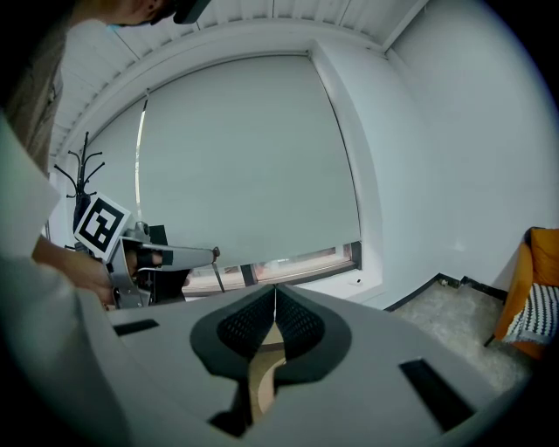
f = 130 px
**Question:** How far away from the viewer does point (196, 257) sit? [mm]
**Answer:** around 167 millimetres

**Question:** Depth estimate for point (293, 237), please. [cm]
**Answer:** around 87.8 centimetres

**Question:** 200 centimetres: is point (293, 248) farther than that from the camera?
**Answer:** no

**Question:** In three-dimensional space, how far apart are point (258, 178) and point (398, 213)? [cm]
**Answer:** around 98.6 centimetres

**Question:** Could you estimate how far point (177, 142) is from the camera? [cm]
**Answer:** around 79.1 centimetres

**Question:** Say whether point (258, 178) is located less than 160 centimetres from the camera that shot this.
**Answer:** yes

